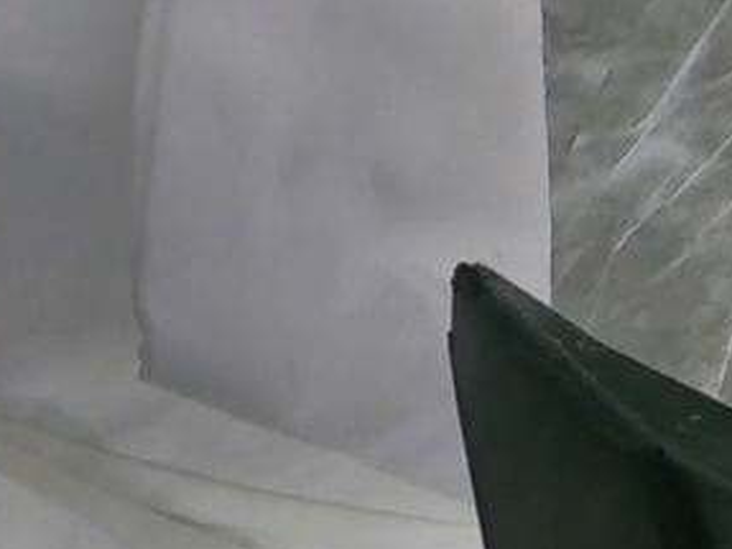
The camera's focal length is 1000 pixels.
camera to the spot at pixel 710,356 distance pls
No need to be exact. 252 mm.
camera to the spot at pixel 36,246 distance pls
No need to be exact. 163 mm.
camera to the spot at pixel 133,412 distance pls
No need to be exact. 187 mm.
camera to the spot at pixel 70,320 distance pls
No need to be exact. 172 mm.
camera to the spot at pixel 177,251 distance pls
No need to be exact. 175 mm.
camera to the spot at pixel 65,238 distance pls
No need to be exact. 164 mm.
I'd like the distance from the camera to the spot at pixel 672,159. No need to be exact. 217 mm.
